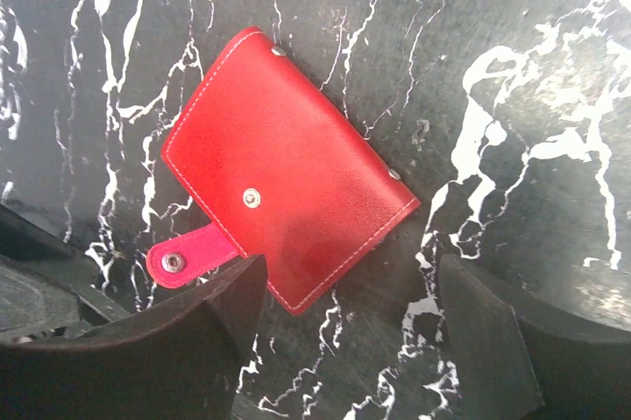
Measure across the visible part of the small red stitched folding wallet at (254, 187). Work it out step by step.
Actual size ≈ 10.5 cm
Edge pixels: (156, 279), (338, 110)
Apparent size = √((338 - 156)² + (279 - 110)²) = 248 px
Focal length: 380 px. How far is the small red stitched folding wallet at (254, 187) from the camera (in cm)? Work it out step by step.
Distance from the camera = focal length × actual size / apparent size = 380 × 10.5 / 248 = 16.1 cm
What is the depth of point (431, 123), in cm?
15.2
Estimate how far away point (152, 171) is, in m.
0.219
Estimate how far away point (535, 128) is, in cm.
13.8
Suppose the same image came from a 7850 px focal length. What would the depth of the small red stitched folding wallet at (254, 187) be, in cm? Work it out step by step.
Distance from the camera = focal length × actual size / apparent size = 7850 × 10.5 / 248 = 332.4 cm
